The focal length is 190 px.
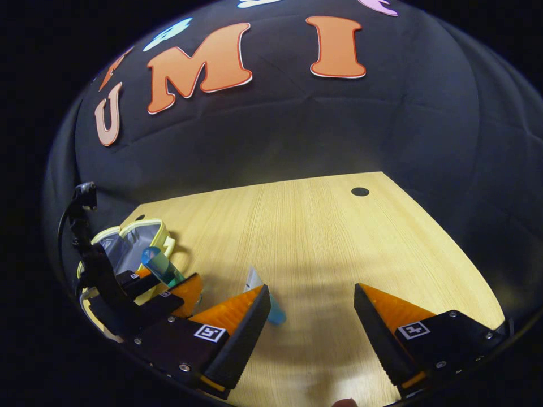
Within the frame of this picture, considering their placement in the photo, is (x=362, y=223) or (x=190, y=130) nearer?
(x=362, y=223)

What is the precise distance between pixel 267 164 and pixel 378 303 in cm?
55.7

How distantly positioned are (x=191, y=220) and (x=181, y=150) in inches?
10.69

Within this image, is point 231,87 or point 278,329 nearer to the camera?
point 278,329

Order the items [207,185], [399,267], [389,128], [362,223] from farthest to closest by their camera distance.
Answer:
[207,185]
[389,128]
[362,223]
[399,267]

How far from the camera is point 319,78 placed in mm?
378

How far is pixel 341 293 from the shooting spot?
9.43 inches

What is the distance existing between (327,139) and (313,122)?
8.0 cm

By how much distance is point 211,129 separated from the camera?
507 mm

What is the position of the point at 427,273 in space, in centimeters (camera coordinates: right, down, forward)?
(26.6, 14.1, 20.8)

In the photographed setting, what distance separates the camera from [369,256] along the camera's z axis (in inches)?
11.26

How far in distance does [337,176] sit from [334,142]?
0.138m

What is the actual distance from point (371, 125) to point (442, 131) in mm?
311

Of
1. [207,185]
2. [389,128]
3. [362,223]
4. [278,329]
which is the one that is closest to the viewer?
[278,329]

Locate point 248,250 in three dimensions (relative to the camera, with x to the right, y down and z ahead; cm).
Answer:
(-5.2, 11.2, 37.5)

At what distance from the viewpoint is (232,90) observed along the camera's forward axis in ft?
1.371

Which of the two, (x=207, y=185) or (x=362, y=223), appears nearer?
(x=362, y=223)

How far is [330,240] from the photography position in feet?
1.144

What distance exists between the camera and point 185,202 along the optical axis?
665 millimetres

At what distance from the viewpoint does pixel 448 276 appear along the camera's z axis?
0.591ft

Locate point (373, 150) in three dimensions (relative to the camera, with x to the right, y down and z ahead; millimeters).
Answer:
(331, -210, 518)

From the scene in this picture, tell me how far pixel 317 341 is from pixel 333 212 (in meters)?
0.329

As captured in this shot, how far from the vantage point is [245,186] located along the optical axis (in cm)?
66.0
